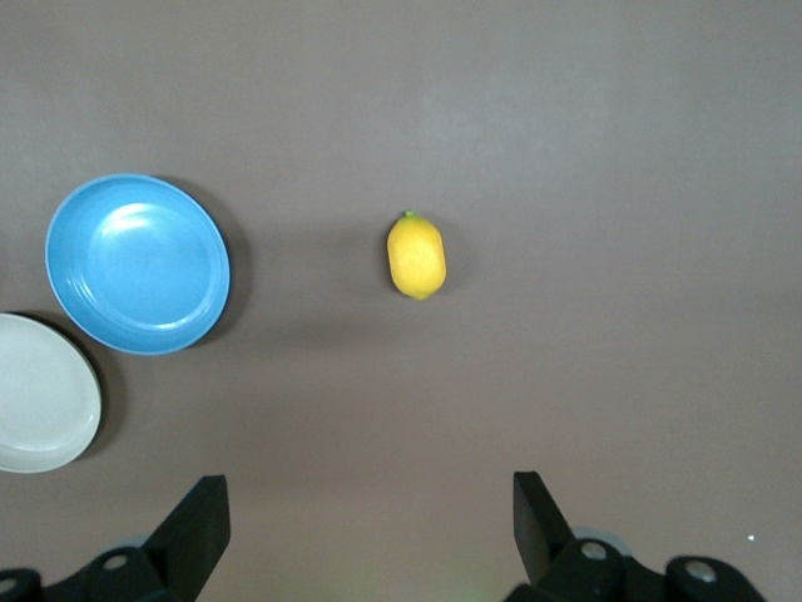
[request] What offset, measured in the gripper's frame, separates the fingertips from the lemon at column 416, row 253? (Unit: millimeters) A rough figure will do.
[reply] right: 27; up: 71; forward: 332
